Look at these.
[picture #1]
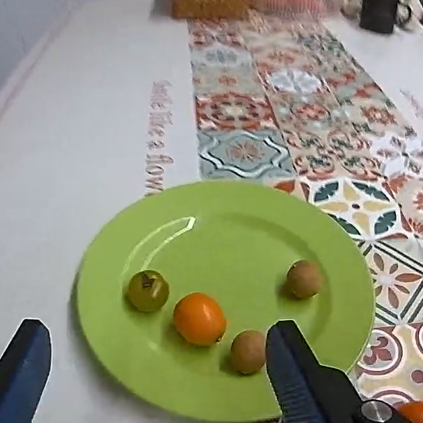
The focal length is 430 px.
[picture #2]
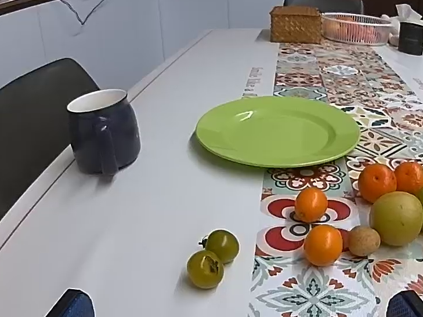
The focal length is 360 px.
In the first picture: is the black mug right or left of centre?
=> right
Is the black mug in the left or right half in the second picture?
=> left
